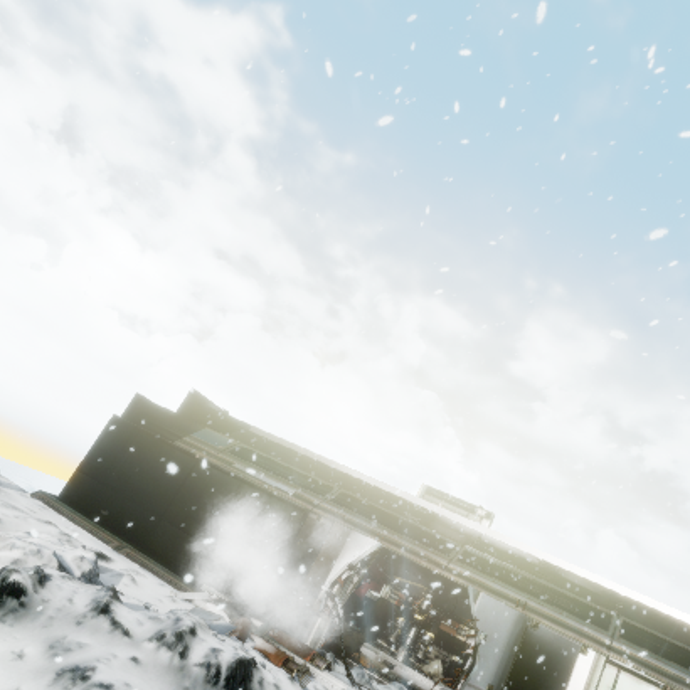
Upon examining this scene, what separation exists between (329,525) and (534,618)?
5.04 m

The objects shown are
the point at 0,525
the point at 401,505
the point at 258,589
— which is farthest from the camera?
the point at 401,505

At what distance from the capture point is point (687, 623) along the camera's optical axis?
36.1 ft

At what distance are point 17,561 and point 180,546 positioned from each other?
16.1ft

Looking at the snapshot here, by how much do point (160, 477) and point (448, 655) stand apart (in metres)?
11.3

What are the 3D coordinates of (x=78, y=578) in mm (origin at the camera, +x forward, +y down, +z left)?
(9617, 4251, 4693)

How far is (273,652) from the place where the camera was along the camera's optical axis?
9782mm

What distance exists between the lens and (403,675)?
610 inches

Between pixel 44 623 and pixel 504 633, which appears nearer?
pixel 44 623

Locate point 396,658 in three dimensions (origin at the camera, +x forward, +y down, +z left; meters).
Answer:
(16.24, 10.31, -1.69)

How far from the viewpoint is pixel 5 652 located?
23.4 feet

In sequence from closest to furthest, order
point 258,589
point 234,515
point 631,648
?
point 631,648, point 258,589, point 234,515

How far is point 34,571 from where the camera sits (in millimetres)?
8432

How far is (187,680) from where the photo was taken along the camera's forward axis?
7576 mm

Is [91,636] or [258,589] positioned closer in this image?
[91,636]

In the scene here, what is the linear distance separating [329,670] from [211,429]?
822 centimetres

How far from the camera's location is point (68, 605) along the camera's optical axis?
8.31 metres

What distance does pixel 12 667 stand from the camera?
6.91 meters

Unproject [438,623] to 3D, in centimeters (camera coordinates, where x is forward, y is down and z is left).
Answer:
(1646, 928, -309)

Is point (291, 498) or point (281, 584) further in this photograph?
point (291, 498)

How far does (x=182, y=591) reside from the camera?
39.2 ft

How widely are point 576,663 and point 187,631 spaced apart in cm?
713

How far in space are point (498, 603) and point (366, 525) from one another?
3799 mm
